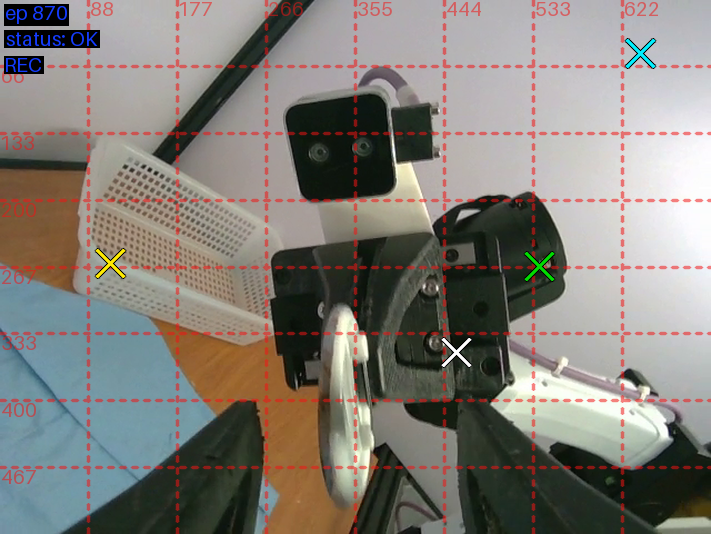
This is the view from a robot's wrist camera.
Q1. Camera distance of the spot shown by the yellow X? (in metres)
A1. 0.482

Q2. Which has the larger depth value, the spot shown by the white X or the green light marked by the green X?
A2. green light marked by the green X

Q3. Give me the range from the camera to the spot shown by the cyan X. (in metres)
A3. 0.620

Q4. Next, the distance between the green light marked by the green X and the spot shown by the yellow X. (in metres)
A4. 0.444

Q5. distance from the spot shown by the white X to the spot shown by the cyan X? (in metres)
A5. 0.672

